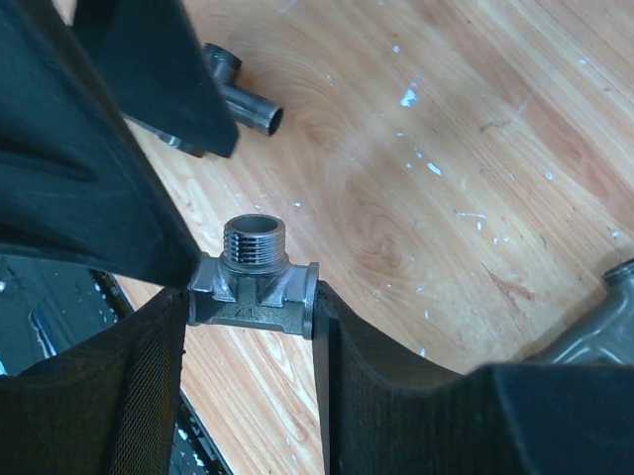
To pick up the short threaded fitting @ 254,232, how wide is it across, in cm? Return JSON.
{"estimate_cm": 1.9}
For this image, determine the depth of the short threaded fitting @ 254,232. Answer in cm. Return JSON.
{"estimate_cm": 13.0}
